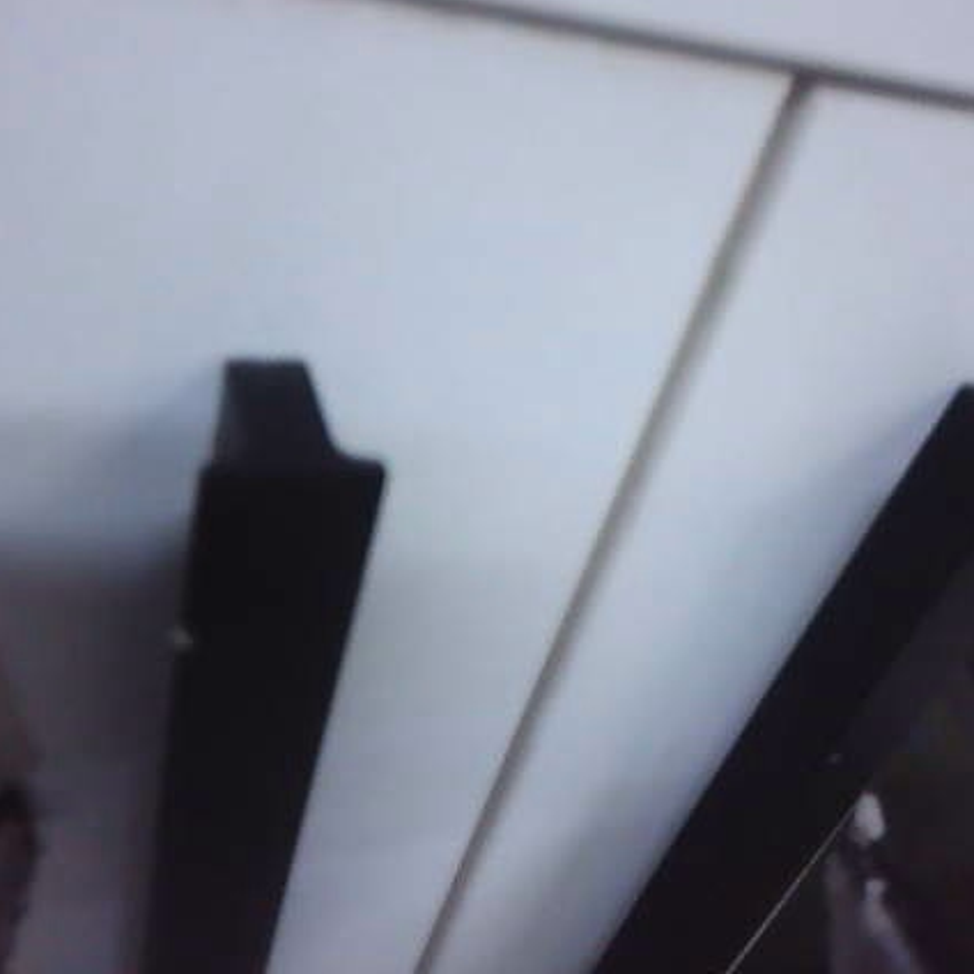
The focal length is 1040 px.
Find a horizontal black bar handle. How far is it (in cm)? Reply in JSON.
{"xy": [288, 504], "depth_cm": 7.1}
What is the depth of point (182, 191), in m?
0.069
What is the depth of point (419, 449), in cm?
8.7
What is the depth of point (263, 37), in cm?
6.5
